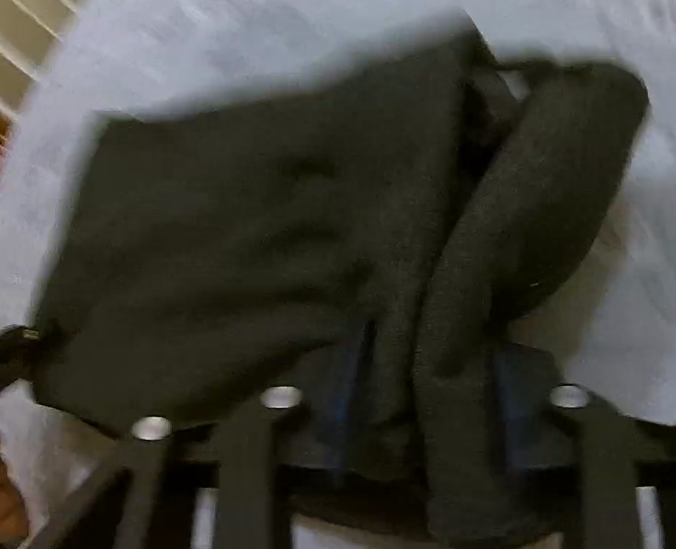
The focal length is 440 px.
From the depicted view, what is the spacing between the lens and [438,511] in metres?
0.080

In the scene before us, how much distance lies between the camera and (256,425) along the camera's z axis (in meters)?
0.079

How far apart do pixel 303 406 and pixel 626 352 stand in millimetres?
116

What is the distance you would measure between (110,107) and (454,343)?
461 mm

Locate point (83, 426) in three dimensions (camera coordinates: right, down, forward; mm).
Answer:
(-195, 119, 280)

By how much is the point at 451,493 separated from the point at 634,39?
0.688 feet

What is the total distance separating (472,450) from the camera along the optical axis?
0.083 metres

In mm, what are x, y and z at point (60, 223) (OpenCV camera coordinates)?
(-285, -36, 385)

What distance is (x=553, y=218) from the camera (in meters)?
0.105

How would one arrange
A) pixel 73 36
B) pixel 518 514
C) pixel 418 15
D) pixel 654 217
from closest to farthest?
pixel 518 514 < pixel 654 217 < pixel 418 15 < pixel 73 36

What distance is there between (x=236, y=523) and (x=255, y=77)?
0.954ft

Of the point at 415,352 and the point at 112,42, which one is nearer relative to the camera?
the point at 415,352

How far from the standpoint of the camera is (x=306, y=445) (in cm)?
7.7

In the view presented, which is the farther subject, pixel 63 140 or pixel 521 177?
pixel 63 140

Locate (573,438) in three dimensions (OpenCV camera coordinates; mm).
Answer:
(40, 31, 67)

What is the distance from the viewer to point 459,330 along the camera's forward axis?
10.1 centimetres

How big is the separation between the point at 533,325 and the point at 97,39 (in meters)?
0.749

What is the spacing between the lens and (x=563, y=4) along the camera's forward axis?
0.179 metres

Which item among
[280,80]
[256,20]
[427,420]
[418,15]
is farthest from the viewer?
[256,20]

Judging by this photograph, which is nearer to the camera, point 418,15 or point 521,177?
point 521,177

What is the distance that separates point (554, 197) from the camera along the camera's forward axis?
10.2 cm

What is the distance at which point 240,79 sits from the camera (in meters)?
0.296

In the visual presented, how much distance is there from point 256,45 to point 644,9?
0.269m
